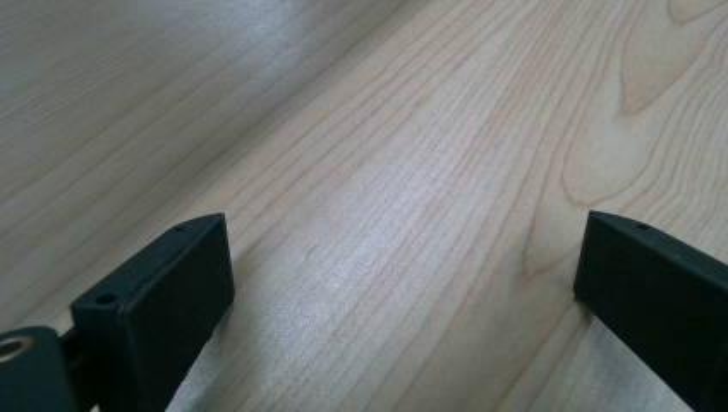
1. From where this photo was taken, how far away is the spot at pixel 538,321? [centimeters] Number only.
8.3
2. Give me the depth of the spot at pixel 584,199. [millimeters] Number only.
97
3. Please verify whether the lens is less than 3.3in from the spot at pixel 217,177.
no
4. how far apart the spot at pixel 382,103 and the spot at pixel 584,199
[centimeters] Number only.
6.3
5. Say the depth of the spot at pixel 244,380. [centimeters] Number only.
8.0
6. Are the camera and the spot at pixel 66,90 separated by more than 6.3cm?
yes
